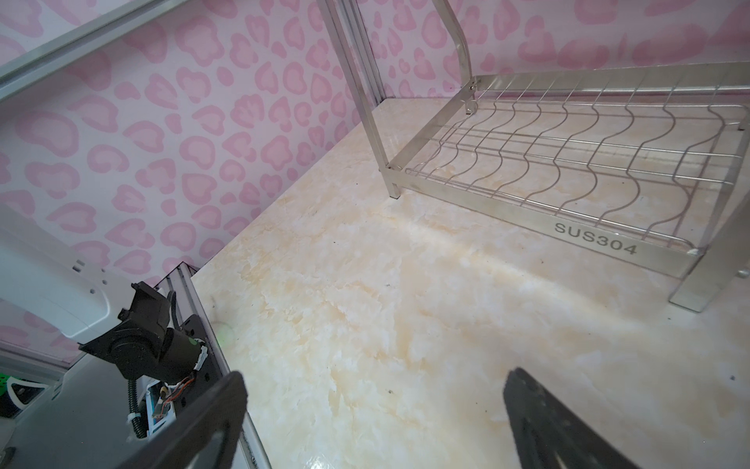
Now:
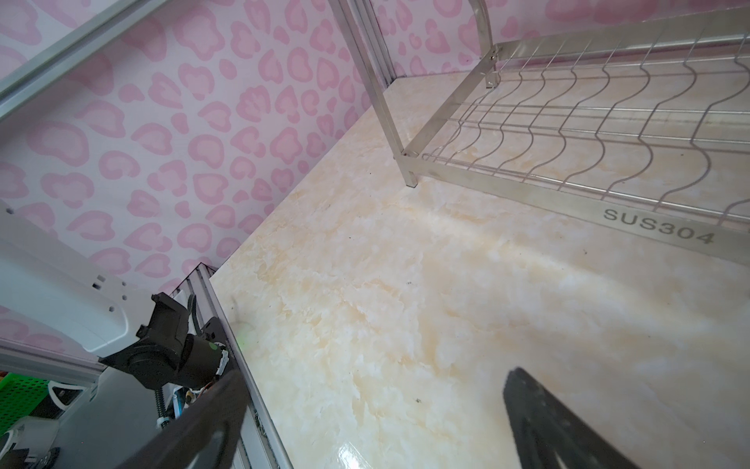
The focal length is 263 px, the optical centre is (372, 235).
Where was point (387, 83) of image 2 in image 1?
[377, 102]
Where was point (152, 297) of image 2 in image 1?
[132, 285]
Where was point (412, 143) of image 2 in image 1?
[396, 158]
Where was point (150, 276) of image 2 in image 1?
[129, 272]
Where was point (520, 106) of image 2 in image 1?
[493, 132]
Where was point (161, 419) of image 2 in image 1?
[132, 415]
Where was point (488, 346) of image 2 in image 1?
[456, 342]
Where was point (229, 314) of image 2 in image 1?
[209, 313]
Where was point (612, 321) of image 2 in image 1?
[561, 321]
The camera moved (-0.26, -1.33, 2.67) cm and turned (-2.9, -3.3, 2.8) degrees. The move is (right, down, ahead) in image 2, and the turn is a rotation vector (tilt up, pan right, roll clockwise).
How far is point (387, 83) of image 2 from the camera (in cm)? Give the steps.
Same point in image 1: (377, 102)
Lens distortion: small, but non-square pixels can throw off triangulation
Estimated depth ~ 81.7 cm
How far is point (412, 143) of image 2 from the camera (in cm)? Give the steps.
Same point in image 1: (396, 158)
Lens distortion: small
Without the rotation = (396, 158) rotated by (2.9, 3.3, -2.8) degrees = (408, 141)
Parallax in x = 408 - 412 = -4 px, too small to triangulate
Estimated depth ~ 42.1 cm
